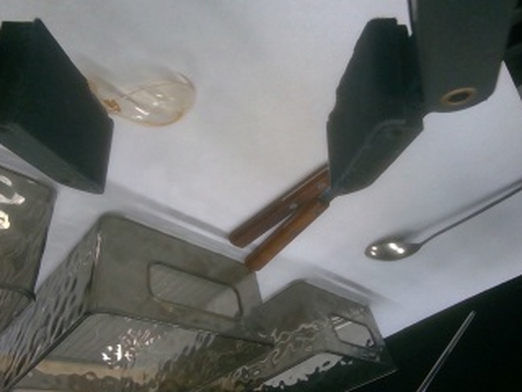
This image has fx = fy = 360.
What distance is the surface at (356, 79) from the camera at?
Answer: The camera is 7.6 cm from the surface at (356, 79).
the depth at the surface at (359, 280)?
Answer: Somewhere near 39.5 cm.
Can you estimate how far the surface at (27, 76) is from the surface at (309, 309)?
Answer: Looks like 32.3 cm.
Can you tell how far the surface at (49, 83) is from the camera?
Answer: Roughly 7.5 cm from the viewpoint.
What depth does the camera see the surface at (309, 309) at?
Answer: Maybe 34.7 cm.
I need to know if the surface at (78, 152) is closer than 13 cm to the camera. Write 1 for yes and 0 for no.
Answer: 1
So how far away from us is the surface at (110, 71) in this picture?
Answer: Maybe 17.8 cm.
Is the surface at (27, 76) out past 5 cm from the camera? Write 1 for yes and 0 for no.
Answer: 1
